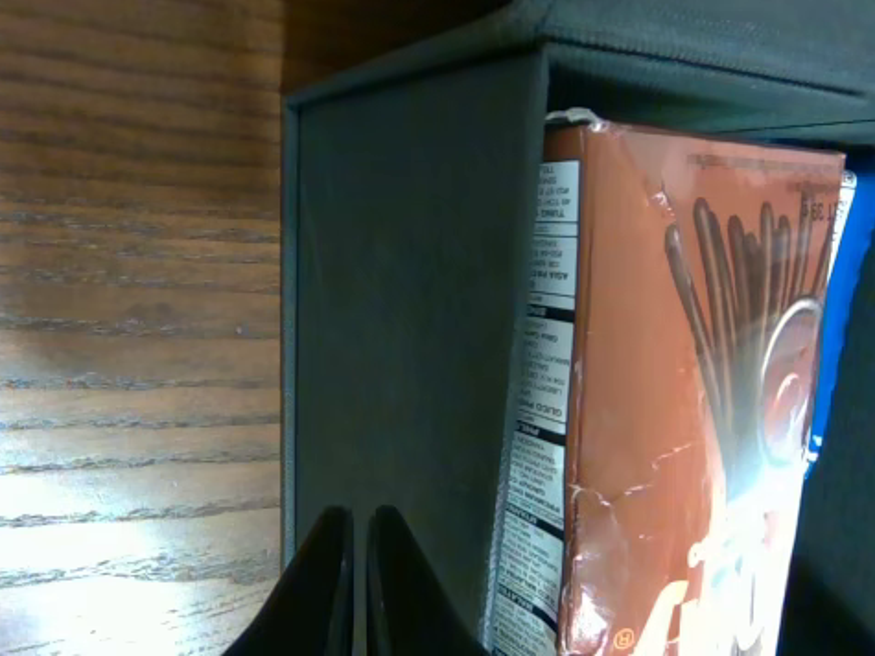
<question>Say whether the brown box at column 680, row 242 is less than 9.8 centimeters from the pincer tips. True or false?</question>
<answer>True.</answer>
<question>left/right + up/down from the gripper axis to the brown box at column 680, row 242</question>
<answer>4.5 centimeters to the right; 4.6 centimeters up.</answer>
